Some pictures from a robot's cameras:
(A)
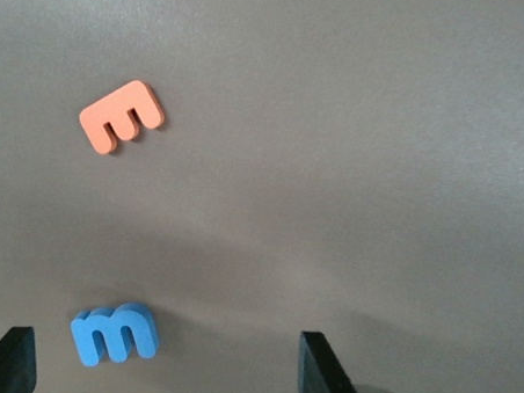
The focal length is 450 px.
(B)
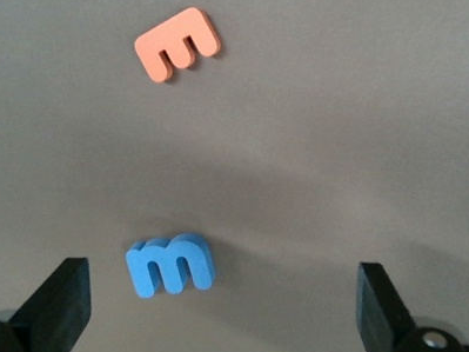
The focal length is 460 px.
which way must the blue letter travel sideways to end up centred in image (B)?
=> right
